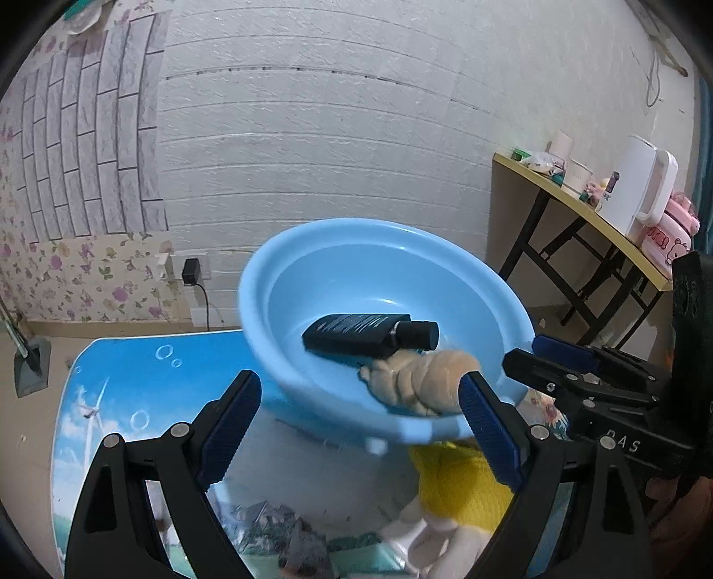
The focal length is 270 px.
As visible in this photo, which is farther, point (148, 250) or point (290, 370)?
point (148, 250)

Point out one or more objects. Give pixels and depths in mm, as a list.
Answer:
- black bottle [366, 341]: 225 mm
- side table [579, 209]: 420 mm
- tan plush toy [428, 379]: 171 mm
- blue basin [357, 267]: 318 mm
- blue printed tabletop [134, 379]: 196 mm

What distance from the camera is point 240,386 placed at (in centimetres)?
9.3

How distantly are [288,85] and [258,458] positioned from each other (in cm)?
63.8

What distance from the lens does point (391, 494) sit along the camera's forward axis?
0.571 feet

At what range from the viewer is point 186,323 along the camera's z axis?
31.92 inches

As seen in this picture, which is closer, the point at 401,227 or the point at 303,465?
the point at 303,465

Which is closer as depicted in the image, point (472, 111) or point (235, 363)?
point (235, 363)

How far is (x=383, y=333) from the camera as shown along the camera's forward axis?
0.727 feet

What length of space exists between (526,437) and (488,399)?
2.4 cm

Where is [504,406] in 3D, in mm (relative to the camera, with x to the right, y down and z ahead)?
(51, 38, 81)

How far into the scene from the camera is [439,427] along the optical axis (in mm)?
129

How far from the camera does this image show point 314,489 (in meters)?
0.148

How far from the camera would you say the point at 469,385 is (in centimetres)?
10.1

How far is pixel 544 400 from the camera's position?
0.866 ft

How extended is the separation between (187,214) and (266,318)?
57.5cm

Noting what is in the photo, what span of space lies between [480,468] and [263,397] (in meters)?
0.186

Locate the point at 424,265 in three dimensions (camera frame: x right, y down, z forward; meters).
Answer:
(0.078, -0.038, 0.318)
